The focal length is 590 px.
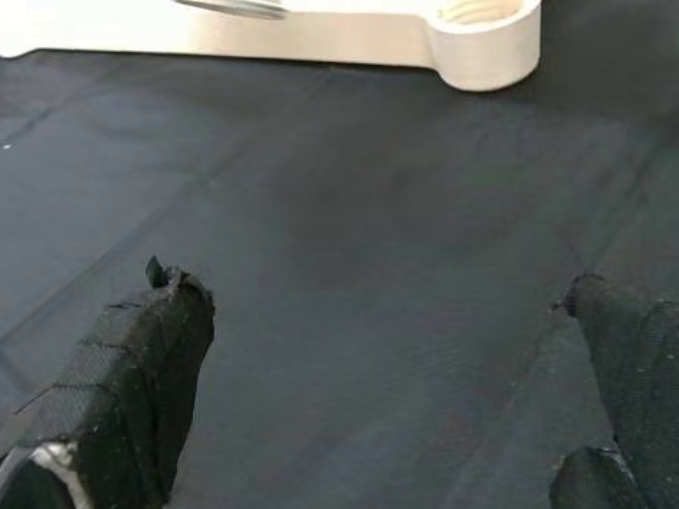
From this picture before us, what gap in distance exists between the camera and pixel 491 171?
0.247m

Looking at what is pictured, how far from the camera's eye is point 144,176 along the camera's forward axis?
1.076 feet

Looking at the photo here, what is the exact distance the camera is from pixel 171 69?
0.421m

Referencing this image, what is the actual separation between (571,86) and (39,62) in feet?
1.494

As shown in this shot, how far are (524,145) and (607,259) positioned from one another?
7.3 cm

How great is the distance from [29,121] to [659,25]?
41.5cm

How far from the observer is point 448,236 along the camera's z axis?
0.750 ft

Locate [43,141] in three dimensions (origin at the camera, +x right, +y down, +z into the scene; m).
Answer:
(-0.199, -0.076, 0.396)

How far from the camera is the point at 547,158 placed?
243mm

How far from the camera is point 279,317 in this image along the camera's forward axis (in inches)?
8.88

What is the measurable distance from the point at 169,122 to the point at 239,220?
12.6cm

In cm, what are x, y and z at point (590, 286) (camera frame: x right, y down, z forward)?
(4.3, 0.6, 10.0)

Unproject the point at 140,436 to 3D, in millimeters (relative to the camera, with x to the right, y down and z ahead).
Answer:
(-25, 23, 77)

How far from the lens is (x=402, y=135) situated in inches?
11.18

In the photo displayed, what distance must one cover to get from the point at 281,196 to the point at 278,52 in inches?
5.56

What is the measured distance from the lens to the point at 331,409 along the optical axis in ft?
0.628

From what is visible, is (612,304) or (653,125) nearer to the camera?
(612,304)

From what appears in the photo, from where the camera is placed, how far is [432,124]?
28.3cm

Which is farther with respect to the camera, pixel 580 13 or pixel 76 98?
pixel 76 98

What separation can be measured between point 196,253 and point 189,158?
83 mm

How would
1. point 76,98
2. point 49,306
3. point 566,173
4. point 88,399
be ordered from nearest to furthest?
point 88,399
point 566,173
point 49,306
point 76,98

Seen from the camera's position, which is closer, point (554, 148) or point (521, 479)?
point (521, 479)

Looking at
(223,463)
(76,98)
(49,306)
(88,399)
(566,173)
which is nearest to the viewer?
(88,399)
